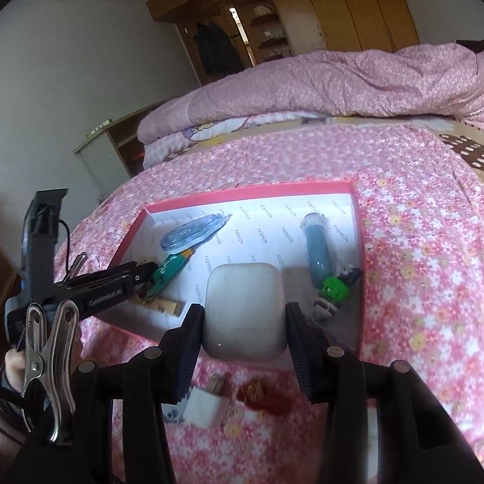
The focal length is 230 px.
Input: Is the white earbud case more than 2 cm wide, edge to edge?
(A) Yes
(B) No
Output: (A)
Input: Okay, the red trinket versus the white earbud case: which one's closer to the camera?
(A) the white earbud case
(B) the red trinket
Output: (A)
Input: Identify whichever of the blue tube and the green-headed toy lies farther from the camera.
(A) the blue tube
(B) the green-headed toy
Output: (A)
